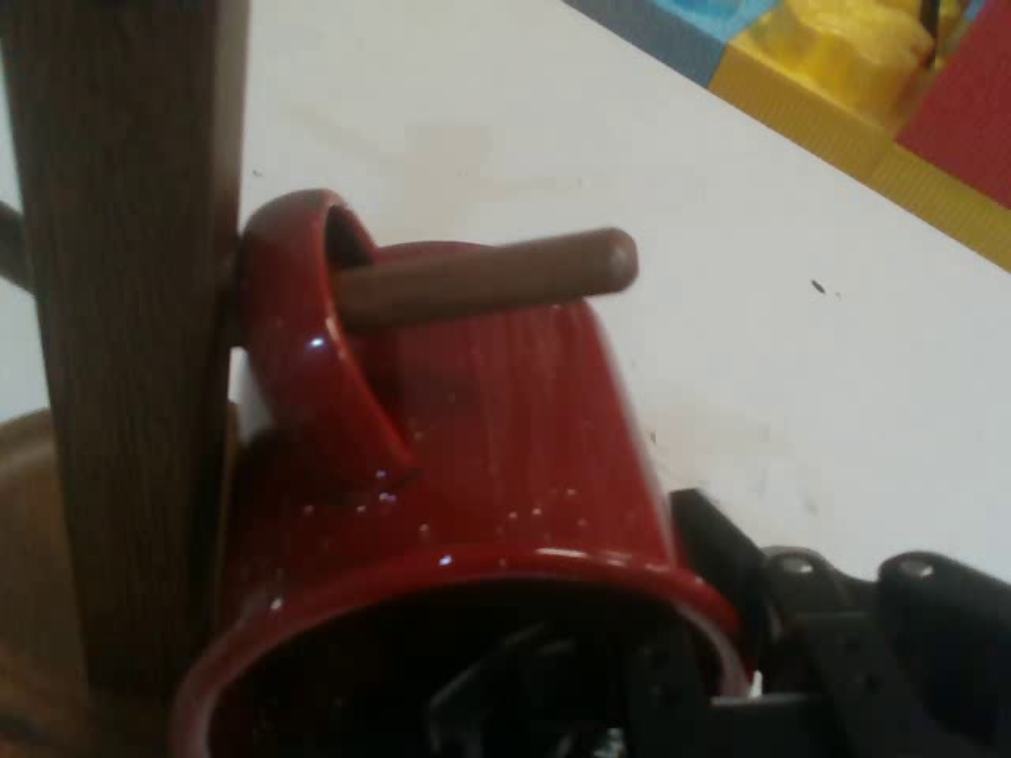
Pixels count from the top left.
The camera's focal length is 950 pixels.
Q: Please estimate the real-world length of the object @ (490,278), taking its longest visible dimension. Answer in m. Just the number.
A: 0.044
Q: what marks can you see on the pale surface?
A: faint brownish smudges and dark specks
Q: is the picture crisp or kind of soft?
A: kind of soft and blurry
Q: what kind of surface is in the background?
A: a flat white surface
